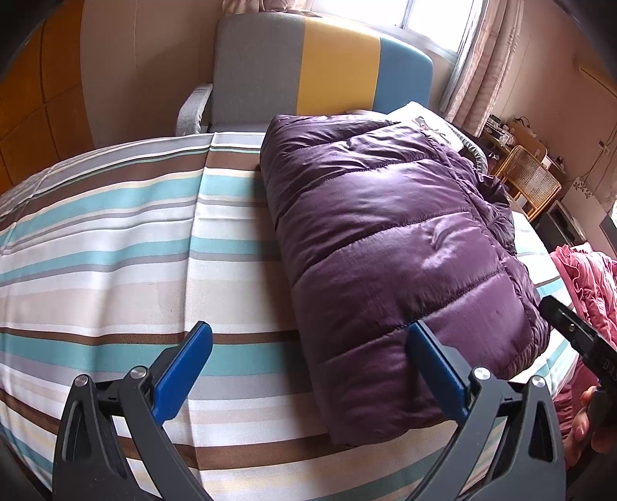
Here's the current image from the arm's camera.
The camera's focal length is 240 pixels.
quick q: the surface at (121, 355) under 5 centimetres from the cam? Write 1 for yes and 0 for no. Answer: 0
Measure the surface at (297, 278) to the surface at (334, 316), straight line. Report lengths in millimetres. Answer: 41 millimetres.
